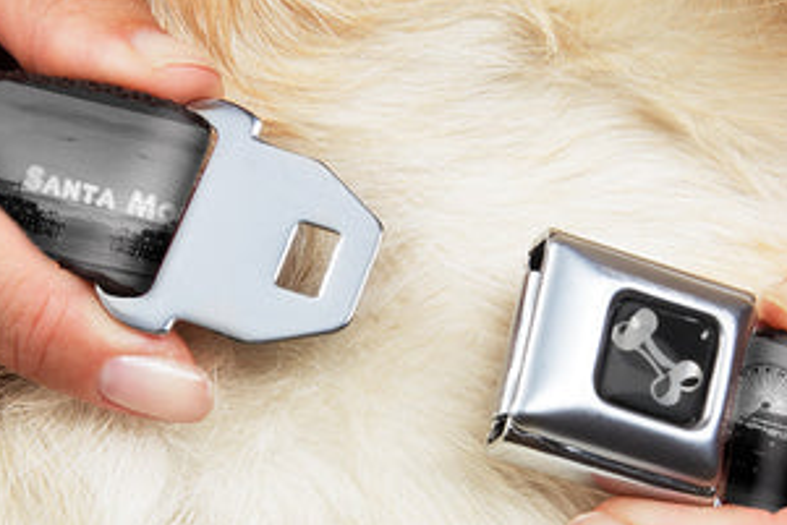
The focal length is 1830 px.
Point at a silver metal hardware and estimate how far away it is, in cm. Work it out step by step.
Position in the image: (254, 241)
Edge pixels: (152, 333), (330, 171)
Span in pixels = √((330 − 152)² + (333 − 171)²) = 241 px
Real span ≈ 3.1 cm
Distance from the camera = focal length × real span / span in pixels = 1830 × 3.1 / 241 = 23.5 cm
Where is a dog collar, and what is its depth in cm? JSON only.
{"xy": [158, 199], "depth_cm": 23.7}
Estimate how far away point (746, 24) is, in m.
0.26
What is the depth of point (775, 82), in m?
0.26
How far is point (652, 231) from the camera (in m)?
0.26
